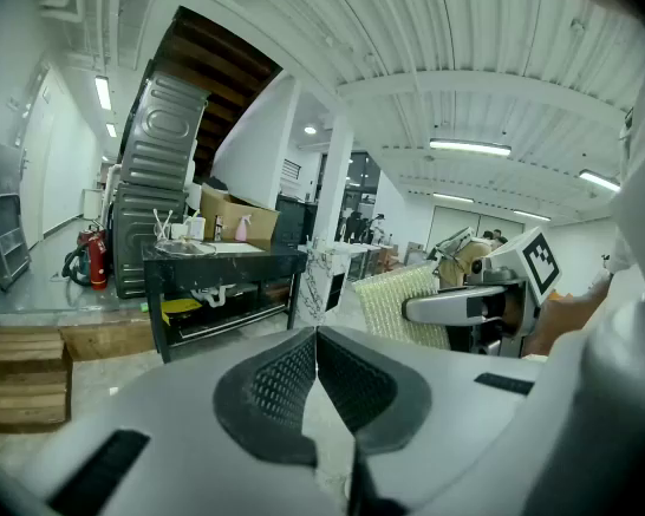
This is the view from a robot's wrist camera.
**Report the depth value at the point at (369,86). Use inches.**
Roughly 60.7 in.

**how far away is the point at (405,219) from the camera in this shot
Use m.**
Roughly 5.660 m from the viewpoint.

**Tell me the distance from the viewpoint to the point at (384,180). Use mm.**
Around 5020 mm.

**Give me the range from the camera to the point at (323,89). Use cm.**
159.3 cm from the camera.

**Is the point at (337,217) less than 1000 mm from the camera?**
no

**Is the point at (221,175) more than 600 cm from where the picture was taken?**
no

